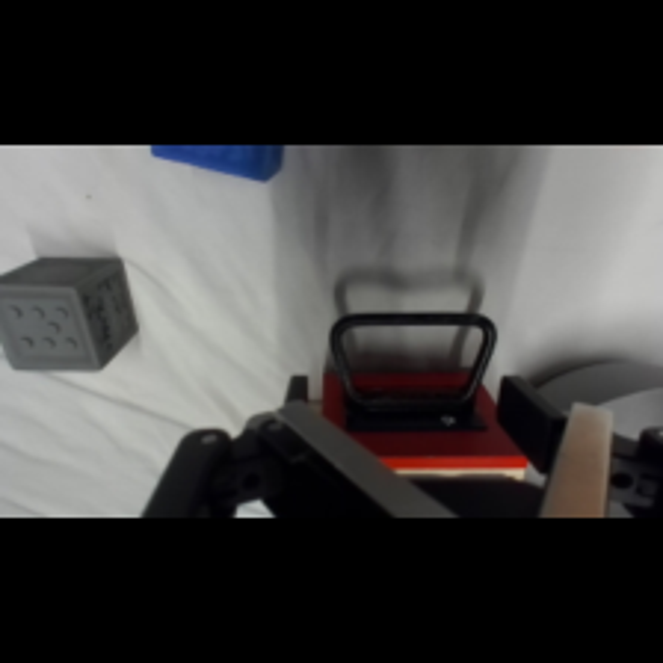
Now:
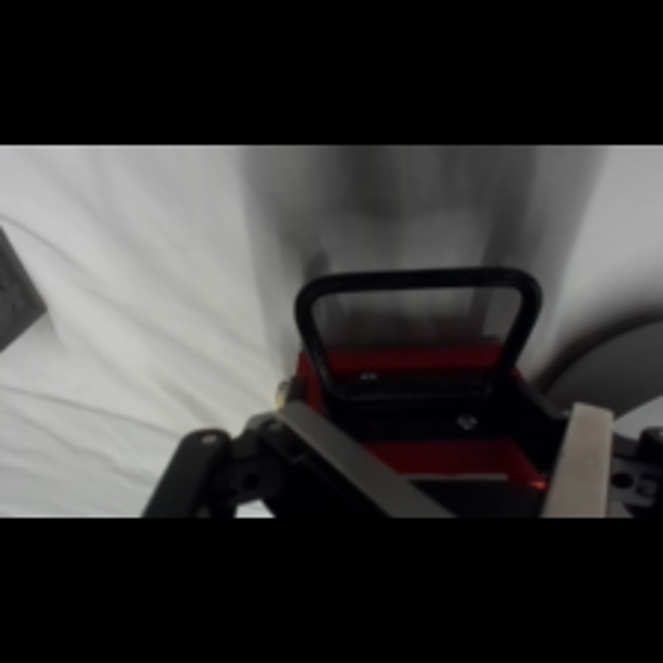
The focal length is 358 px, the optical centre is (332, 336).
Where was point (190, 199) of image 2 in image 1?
[264, 260]
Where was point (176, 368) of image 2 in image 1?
[225, 382]
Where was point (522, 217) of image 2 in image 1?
[487, 287]
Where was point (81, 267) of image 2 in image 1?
[174, 300]
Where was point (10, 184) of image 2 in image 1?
[142, 242]
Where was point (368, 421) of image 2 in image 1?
[380, 420]
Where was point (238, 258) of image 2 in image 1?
[290, 302]
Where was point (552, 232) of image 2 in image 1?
[507, 298]
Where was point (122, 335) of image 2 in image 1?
[191, 353]
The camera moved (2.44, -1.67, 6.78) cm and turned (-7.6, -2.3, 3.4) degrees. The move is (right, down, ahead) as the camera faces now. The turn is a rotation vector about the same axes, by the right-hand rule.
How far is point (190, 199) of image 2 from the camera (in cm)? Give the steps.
In image 1: (264, 260)
Lens distortion: small
Corrected for the turn = (264, 260) rotated by (7.6, 2.3, -3.4) degrees = (271, 213)
Disparity in x = 271 - 190 = 81 px
Pixels from centre = 271 - 332 = -61 px
Depth = (focal length * move right - pixels from centre * move ahead) / disparity = (358 * 2.44 - (-61) * 6.78) / 81 = (873.52 - (-413.58)) / 81 = 1287.1 / 81 = 15.9 cm
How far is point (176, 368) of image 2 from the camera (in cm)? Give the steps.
In image 1: (225, 382)
Lens distortion: small
Corrected for the turn = (225, 382) rotated by (7.6, 2.3, -3.4) degrees = (243, 340)
Disparity in x = 243 - 176 = 67 px
Pixels from centre = 243 - 332 = -89 px
Depth = (focal length * move right - pixels from centre * move ahead) / disparity = (358 * 2.44 - (-89) * 6.78) / 67 = (873.52 - (-603.42)) / 67 = 1476.94 / 67 = 22.0 cm
